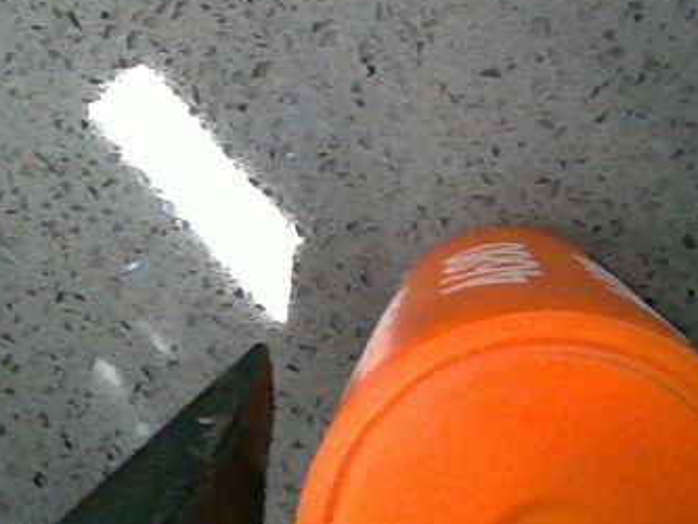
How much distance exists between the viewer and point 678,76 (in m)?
0.14

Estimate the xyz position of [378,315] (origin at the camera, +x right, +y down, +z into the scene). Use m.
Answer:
(0.006, 0.009, 0.152)

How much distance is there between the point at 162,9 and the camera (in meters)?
0.15

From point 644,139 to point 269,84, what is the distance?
0.07 meters

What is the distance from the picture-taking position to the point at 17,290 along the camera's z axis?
160 millimetres

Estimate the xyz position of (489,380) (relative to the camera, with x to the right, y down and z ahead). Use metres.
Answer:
(0.012, 0.010, 0.072)

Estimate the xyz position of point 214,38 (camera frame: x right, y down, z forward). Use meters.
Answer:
(-0.024, -0.040, 0.149)

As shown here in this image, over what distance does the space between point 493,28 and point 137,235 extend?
7.4cm

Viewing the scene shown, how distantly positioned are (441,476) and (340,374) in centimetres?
8.2

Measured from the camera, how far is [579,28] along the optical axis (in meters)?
0.14

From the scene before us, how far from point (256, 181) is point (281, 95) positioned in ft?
0.05

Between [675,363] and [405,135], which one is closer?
[675,363]

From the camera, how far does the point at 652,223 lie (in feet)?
0.47

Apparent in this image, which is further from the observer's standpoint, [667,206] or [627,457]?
[667,206]

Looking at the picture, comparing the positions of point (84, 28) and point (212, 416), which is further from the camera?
point (84, 28)

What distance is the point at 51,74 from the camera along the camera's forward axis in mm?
154

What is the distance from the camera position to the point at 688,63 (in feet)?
0.45

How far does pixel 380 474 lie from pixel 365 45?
0.299 ft

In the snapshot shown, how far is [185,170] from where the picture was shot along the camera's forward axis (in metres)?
0.15

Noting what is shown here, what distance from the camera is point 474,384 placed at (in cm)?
7.2

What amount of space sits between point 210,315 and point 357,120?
0.145 feet
